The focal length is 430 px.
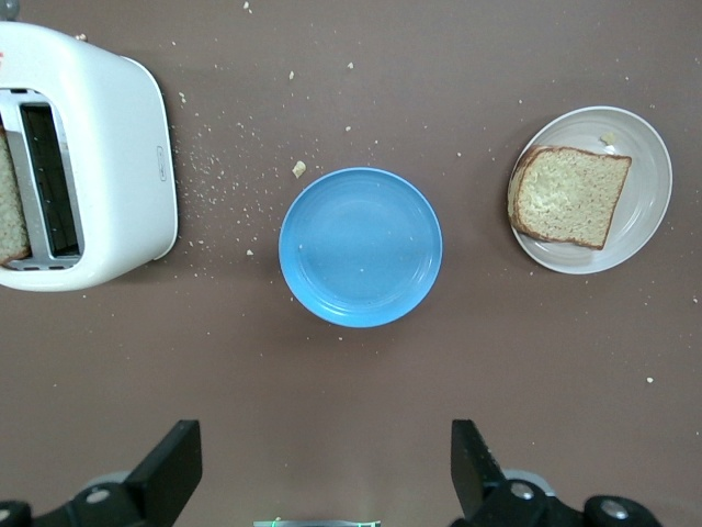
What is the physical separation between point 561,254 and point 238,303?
0.416m

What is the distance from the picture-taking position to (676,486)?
63.8 cm

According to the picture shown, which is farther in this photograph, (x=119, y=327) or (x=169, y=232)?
(x=119, y=327)

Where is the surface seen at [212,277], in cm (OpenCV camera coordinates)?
(-18.3, 1.1, 54.5)

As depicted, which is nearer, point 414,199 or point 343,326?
point 414,199

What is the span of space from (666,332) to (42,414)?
871mm

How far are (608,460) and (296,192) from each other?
1.951ft

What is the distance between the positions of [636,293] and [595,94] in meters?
0.262

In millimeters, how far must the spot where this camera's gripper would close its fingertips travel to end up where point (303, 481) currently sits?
531

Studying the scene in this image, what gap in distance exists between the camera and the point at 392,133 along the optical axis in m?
0.503

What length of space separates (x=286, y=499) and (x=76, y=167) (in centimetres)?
53.2

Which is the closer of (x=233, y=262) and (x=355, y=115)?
(x=355, y=115)

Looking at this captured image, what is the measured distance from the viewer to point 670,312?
22.25 inches

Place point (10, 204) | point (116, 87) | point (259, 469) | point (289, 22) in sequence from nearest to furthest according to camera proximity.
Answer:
point (10, 204), point (116, 87), point (289, 22), point (259, 469)

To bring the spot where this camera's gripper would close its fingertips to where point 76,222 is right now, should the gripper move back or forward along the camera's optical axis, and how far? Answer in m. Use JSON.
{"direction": "forward", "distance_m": 0.202}

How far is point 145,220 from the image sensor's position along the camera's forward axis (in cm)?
42.6

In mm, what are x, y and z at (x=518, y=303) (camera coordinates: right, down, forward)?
(216, 46, 559)

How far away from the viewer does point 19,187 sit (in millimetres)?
358

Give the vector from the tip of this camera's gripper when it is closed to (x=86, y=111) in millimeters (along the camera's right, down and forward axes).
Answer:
(-210, -191, 181)

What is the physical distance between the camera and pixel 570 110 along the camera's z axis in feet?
1.636

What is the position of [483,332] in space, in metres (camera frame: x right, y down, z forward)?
(0.172, 0.086, 0.570)

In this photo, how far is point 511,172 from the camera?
0.515 meters

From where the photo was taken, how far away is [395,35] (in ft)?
1.562

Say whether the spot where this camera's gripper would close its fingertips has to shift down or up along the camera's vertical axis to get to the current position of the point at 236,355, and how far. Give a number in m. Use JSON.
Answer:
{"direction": "down", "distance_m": 0.055}

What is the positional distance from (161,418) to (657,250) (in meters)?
0.706

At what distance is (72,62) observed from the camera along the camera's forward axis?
338 mm

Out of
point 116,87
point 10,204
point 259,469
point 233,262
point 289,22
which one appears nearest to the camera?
point 10,204
